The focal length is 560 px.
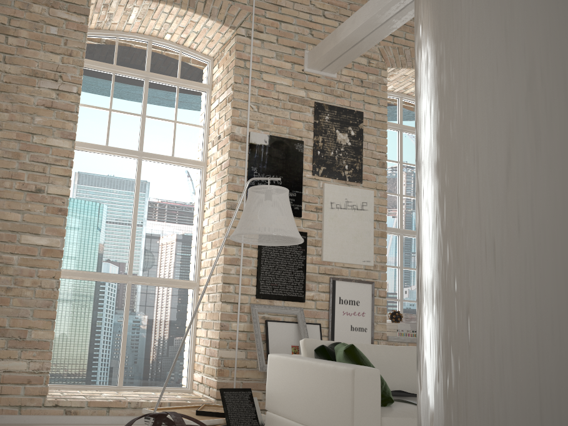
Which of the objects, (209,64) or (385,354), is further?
(209,64)

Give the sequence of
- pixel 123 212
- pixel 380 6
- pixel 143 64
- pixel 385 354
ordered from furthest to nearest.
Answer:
pixel 143 64 > pixel 123 212 > pixel 380 6 > pixel 385 354

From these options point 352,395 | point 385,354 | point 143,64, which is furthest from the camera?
point 143,64

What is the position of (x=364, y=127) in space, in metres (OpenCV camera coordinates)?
(0.84, -0.90, 6.06)

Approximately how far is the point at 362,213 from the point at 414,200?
1.50 meters

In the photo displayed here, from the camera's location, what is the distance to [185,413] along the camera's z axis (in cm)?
417

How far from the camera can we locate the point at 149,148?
5.65 m

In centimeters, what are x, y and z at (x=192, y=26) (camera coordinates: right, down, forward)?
(-92, -189, 558)

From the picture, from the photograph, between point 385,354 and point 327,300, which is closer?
point 385,354

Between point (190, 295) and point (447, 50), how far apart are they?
556cm

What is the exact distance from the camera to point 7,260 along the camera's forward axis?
4.21 meters

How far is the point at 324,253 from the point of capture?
219 inches

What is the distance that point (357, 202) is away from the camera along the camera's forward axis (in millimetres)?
5824

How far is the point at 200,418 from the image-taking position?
13.2 feet

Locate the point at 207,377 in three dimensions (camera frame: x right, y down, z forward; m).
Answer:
(-0.70, 1.52, 5.09)

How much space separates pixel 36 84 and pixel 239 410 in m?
3.15

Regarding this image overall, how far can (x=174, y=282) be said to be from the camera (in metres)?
5.49

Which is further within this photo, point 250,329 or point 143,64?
point 143,64

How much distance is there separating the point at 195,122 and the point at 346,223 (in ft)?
6.28

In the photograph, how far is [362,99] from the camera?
610 centimetres

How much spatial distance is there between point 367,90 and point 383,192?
3.64 ft

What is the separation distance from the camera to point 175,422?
5.82 ft

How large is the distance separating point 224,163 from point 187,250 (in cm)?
101
